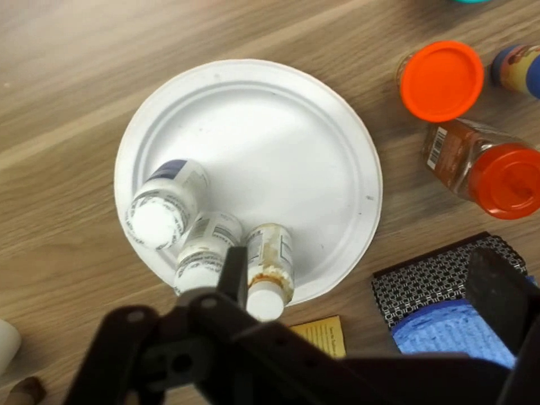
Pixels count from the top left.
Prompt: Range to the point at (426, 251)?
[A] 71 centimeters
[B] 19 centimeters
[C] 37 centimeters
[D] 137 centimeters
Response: [C] 37 centimeters

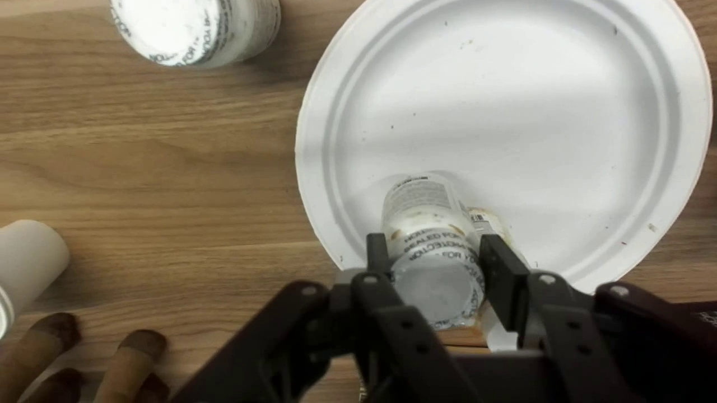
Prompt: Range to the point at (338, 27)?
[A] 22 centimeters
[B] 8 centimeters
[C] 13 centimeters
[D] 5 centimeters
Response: [A] 22 centimeters

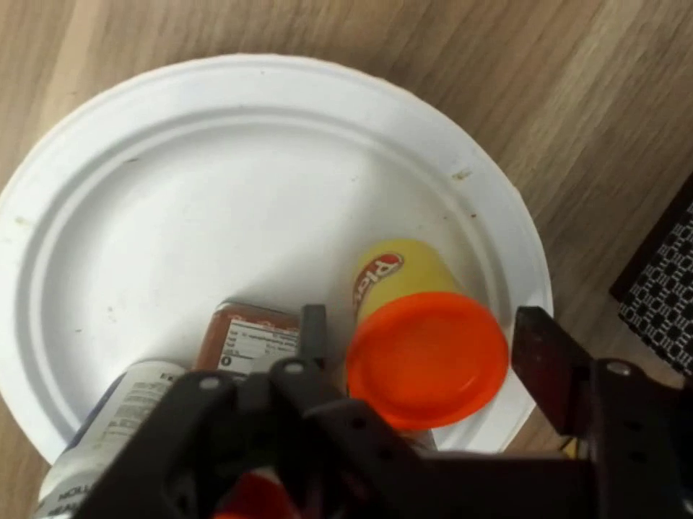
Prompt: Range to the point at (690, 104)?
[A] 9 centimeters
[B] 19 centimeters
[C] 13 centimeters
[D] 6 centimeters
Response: [B] 19 centimeters

